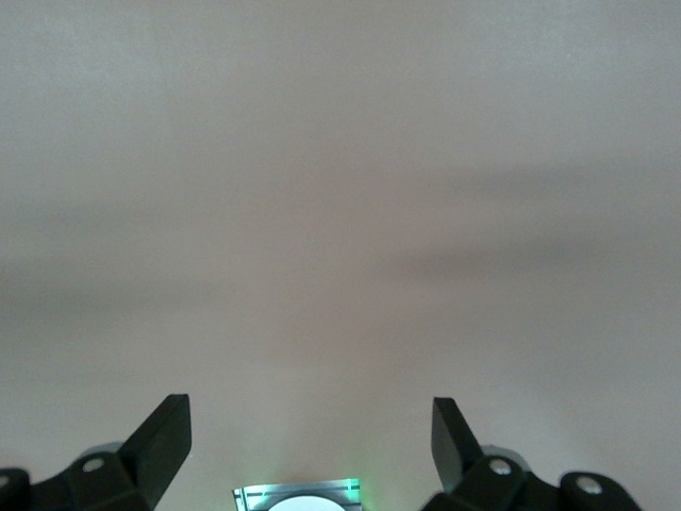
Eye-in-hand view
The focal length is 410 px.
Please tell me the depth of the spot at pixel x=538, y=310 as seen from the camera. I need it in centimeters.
54.2 centimeters.
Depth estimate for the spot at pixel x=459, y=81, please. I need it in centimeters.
43.8 centimeters.
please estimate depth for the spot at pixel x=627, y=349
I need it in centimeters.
57.0 centimeters.
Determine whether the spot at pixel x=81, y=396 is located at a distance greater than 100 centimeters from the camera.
Nope.
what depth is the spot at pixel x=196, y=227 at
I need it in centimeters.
48.2 centimeters.
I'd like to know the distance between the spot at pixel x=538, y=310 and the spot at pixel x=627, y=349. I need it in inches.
6.0 inches.
